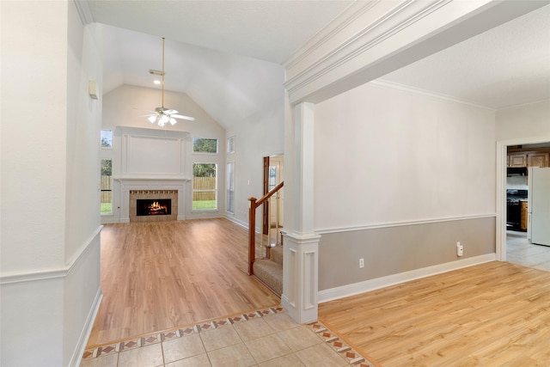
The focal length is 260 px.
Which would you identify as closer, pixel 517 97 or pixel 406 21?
pixel 406 21

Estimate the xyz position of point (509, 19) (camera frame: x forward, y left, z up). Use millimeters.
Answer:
(1233, -1122, 787)

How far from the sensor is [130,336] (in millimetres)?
2260

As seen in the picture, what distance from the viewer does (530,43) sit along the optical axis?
243 centimetres

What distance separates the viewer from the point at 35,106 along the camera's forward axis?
4.75ft

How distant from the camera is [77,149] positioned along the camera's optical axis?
1838 millimetres

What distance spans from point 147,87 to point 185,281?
22.7ft

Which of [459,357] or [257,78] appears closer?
[459,357]

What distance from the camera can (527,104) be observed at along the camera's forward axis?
417 centimetres

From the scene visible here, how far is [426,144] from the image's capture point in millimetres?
3762

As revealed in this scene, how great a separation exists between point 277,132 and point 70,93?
444 cm

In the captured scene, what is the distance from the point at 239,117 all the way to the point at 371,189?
5329 mm

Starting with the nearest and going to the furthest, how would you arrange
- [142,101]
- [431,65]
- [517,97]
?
[431,65] < [517,97] < [142,101]

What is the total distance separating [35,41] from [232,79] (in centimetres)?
482

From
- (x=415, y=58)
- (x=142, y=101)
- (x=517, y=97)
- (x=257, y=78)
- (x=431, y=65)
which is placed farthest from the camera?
(x=142, y=101)

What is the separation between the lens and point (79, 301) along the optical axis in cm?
194

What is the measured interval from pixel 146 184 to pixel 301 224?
7.12m

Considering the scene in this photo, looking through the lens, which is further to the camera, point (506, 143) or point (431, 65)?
point (506, 143)

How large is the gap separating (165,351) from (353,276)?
2154 mm

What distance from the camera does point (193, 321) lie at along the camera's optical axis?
2.51 meters

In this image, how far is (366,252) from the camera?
3244 millimetres

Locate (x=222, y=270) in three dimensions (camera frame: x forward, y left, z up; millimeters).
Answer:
(3965, 814, -1337)

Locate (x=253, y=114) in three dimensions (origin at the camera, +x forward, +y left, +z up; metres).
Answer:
(6.92, 0.57, 1.85)
